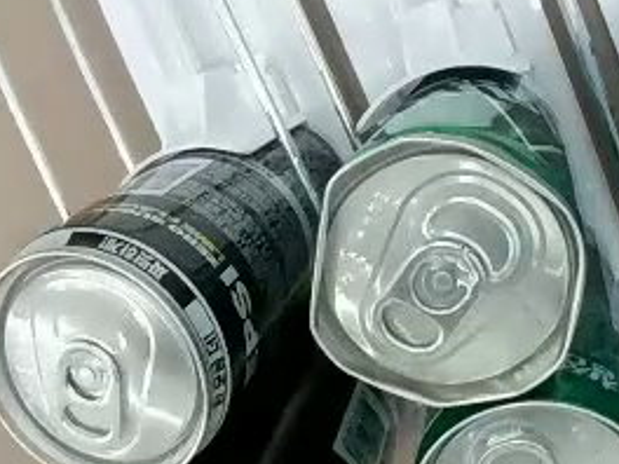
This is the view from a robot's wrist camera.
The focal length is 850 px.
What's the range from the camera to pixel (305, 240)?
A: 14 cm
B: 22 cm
B
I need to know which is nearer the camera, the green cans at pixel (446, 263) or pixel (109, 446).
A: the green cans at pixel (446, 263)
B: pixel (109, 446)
A
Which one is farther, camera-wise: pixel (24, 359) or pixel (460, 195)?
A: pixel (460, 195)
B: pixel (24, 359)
B
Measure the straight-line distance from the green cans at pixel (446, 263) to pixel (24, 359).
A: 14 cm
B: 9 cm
B
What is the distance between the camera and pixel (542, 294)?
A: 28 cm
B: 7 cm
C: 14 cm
C
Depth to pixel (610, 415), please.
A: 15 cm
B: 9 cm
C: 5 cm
A
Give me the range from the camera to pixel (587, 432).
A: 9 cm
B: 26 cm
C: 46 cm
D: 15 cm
D
